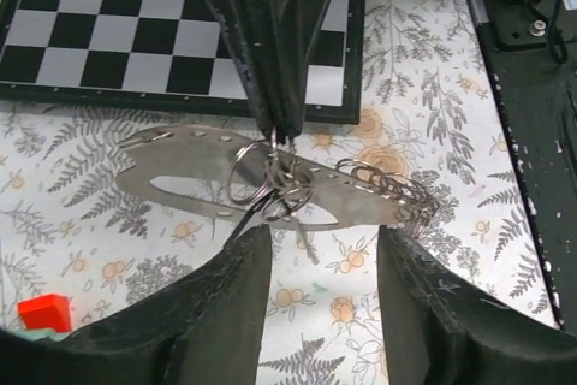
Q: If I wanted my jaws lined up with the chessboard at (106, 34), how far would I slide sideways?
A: Roughly 18.6 centimeters left.
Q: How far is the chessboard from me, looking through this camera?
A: 43.7 centimeters.
